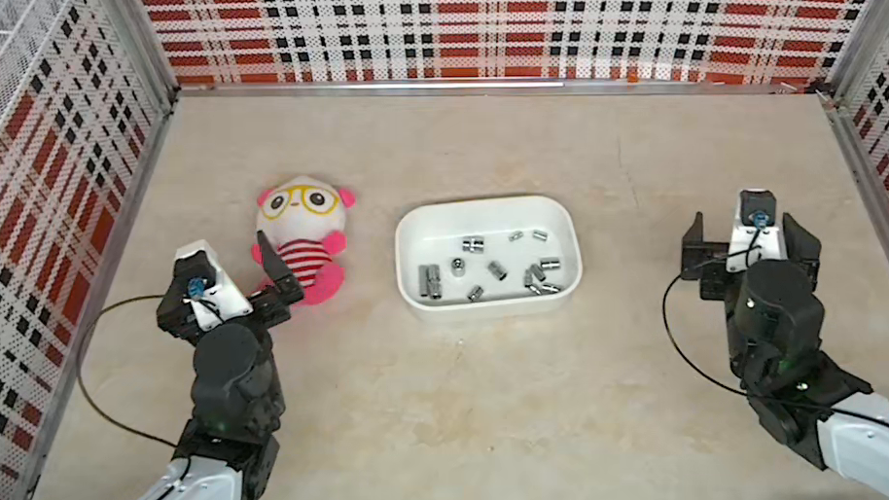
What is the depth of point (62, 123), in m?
0.98
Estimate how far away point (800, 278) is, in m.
0.64
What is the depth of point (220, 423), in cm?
65.0
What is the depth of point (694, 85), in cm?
128.7
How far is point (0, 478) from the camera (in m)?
0.85
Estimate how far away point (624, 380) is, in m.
0.91
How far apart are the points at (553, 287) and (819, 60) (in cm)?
65.1
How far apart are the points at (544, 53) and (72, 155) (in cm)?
75.9
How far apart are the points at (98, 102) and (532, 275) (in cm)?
70.3
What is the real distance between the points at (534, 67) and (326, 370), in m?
0.64
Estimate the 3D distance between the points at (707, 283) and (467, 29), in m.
0.63
